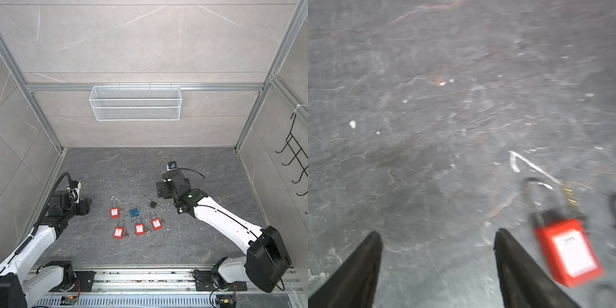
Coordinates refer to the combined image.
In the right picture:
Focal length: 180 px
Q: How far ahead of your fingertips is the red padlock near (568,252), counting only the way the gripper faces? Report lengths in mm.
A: 45mm
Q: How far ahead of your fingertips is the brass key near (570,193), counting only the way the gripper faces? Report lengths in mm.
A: 98mm
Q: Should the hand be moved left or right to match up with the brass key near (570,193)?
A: Right
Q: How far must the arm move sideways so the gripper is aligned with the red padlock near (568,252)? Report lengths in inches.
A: Right 5.0in
